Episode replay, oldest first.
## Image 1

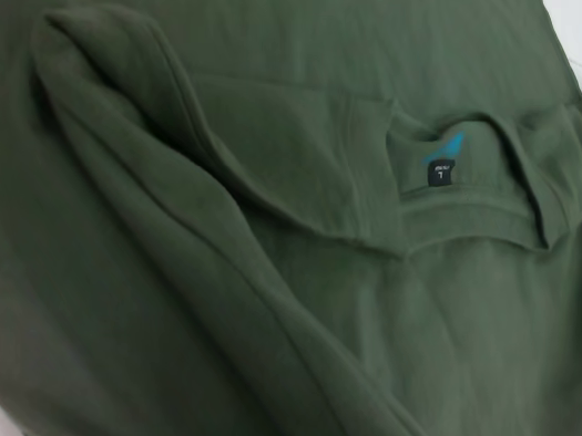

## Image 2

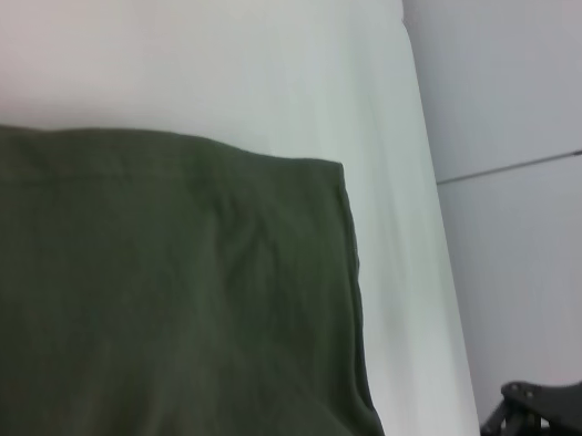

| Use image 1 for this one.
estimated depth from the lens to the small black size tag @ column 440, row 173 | 36.5 centimeters |
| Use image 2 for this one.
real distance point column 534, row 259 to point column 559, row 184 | 9.2 centimeters |
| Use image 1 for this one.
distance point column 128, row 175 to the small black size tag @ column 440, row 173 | 18.8 centimeters |
